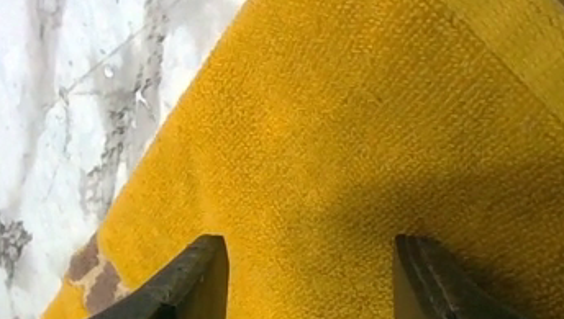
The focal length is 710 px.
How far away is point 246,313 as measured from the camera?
192mm

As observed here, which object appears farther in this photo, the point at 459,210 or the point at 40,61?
the point at 40,61

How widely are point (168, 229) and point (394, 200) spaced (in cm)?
9.2

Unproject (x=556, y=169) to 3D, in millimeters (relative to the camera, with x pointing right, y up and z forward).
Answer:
(44, -2, 111)

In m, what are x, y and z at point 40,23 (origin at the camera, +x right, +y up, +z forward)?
(-0.088, 0.050, 0.270)

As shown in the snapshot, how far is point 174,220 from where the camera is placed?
8.23 inches

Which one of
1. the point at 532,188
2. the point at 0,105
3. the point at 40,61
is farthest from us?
the point at 0,105

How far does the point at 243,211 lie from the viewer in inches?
7.13

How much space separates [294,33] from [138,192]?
0.094 m

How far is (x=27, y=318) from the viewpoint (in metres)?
0.393

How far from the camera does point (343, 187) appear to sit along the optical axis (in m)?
0.150

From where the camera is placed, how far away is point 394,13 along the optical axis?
0.412 ft

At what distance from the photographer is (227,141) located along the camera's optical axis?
0.177 metres

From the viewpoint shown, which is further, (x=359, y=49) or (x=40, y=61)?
(x=40, y=61)

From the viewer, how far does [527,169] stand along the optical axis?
4.55 inches

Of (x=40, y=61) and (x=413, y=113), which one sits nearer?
(x=413, y=113)

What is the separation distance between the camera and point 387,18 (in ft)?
0.417

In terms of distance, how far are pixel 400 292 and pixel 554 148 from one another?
39 millimetres

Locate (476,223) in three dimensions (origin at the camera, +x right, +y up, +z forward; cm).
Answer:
(3.6, -1.2, 12.7)

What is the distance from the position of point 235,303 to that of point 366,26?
0.313 ft

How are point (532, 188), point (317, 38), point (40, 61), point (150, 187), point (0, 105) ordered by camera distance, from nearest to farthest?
point (532, 188) → point (317, 38) → point (150, 187) → point (40, 61) → point (0, 105)

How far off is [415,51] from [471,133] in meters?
0.018

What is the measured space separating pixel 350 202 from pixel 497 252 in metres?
0.036
